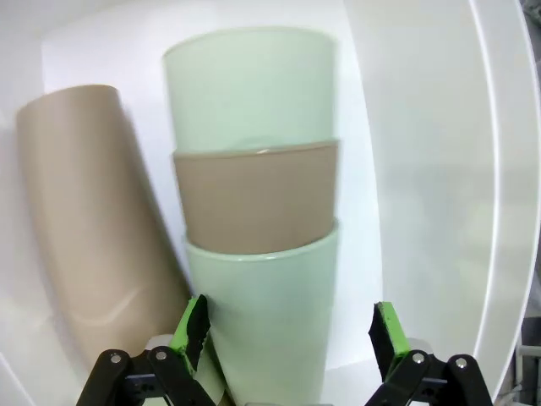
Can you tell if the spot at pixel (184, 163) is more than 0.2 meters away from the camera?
No

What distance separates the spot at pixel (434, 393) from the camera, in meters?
Roughly 0.079 meters.

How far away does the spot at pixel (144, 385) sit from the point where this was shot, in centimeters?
8.9 centimeters from the camera.

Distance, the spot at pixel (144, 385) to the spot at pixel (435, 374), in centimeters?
10.0 centimeters or so.

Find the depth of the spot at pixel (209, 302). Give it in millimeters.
Somewhere near 146 millimeters.

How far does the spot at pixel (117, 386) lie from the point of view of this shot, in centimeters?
Approximately 7.8 centimeters.

